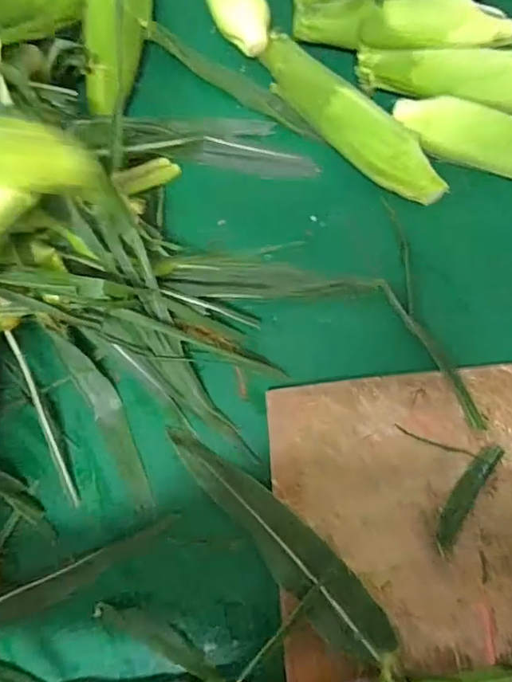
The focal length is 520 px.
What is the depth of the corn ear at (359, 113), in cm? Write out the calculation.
Opposite edges: (265, 48), (439, 199)
Physical span ≈ 23.7 cm
Apparent span = √((439 − 265)² + (199 − 48)²) = 230 px
Depth = focal length × physical span ÷ apparent span = 520 × 23.7 ÷ 230 = 53.6 cm
